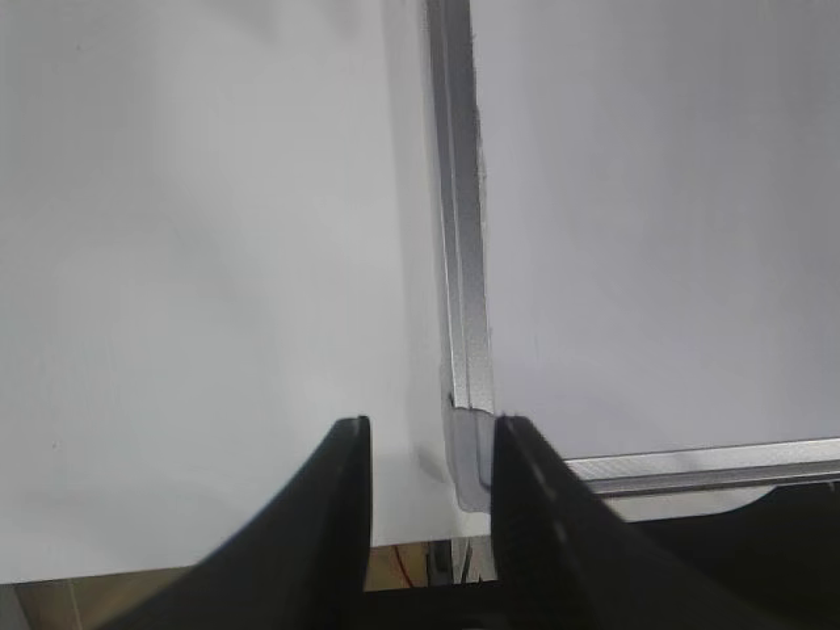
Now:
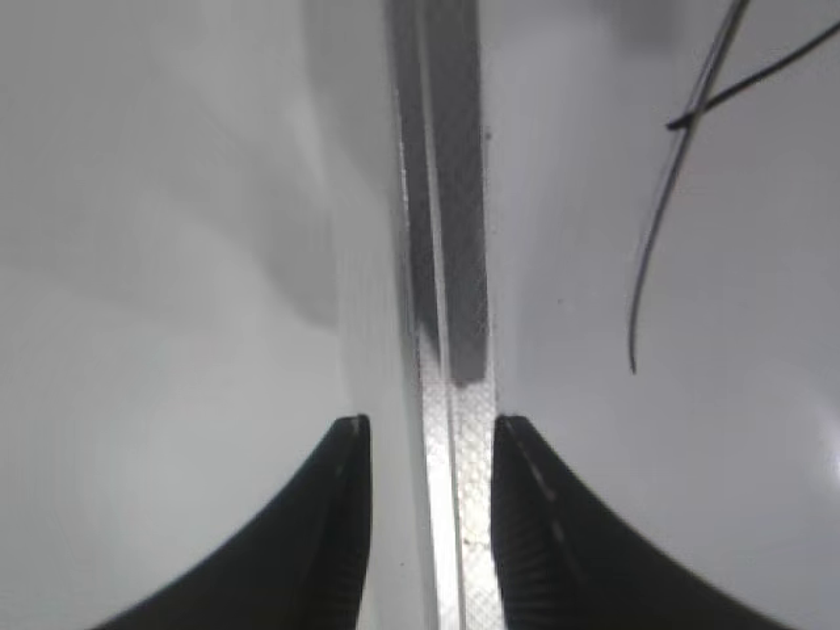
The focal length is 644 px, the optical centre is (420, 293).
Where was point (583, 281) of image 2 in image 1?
out of view
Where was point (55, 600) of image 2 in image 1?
[179, 34]
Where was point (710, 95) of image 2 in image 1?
out of view
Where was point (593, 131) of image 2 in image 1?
out of view
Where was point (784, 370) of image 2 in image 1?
out of view
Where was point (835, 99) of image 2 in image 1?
out of view
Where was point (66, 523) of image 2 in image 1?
out of view
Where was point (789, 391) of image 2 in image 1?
out of view
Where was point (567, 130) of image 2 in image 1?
out of view
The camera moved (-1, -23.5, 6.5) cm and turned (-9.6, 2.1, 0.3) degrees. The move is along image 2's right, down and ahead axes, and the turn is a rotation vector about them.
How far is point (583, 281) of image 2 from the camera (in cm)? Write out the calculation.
In image 1: out of view, so can't triangulate
Estimated depth ≈ 16.0 cm
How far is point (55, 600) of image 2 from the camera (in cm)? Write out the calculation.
In image 1: (179, 34)
Lens distortion: small
Corrected for the turn = (179, 34) rotated by (9.6, -2.1, -0.3) degrees = (127, -106)
Parallax in y = -106 - 600 = -706 px
Pixels from centre = -106 - 293 = -399 px
Depth = (focal length * move down - pixels from centre * move ahead) / parallax = (644 * (-23.5) - (-399) * 6.5) / (-706) = (-15134 - (-2593.5)) / (-706) = -12540.5 / (-706) = 17.8 cm
